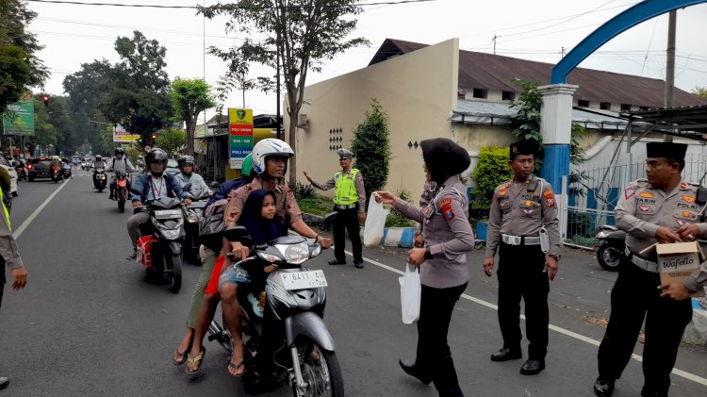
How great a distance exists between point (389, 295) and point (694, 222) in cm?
375

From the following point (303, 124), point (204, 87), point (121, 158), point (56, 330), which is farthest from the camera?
point (204, 87)

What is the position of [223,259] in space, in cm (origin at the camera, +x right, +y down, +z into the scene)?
(-98, 46, 385)

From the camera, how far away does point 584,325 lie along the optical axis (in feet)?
18.1

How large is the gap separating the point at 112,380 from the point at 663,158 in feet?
14.1

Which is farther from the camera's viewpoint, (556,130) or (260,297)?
(556,130)

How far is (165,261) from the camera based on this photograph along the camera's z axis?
6703mm

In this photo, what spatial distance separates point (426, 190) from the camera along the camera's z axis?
4.72 meters

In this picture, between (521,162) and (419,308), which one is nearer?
(419,308)

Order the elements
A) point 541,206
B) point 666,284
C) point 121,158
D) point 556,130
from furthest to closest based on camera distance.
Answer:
point 121,158, point 556,130, point 541,206, point 666,284

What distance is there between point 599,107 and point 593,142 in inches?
381

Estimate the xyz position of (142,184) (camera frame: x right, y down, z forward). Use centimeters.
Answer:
(-293, -20, 708)

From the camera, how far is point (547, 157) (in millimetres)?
10875

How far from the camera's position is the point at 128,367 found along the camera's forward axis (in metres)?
4.12

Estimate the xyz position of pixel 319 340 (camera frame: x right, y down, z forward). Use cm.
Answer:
(-20, 81, 289)

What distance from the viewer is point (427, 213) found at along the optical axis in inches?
136

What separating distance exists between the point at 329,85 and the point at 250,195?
49.7ft

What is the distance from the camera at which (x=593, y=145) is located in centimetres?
1321

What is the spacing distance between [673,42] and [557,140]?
23.8 ft

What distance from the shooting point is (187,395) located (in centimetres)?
363

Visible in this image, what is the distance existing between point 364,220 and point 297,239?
4579mm

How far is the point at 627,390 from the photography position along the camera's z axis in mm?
3855

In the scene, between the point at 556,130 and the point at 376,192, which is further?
the point at 556,130
